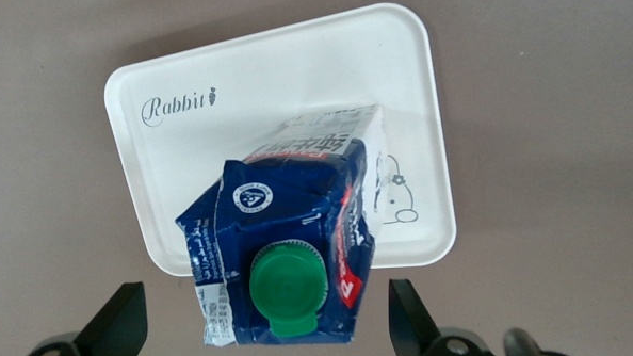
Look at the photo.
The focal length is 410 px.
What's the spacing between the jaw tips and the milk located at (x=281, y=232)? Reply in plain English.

Measured at the fingertips, my distance to the milk located at (x=281, y=232) is 22 millimetres.

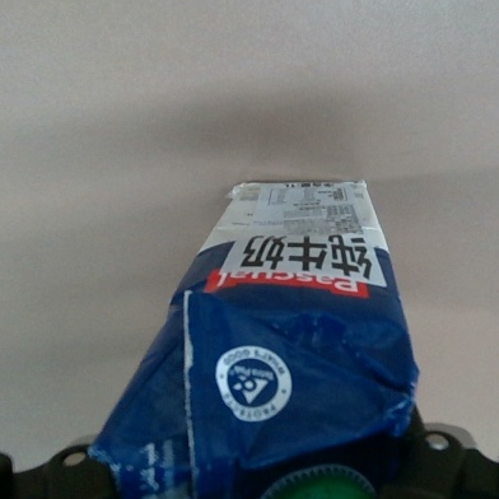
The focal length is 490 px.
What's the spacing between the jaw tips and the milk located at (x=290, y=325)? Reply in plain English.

Measured at the fingertips, my distance to the milk located at (x=290, y=325) is 49 millimetres.

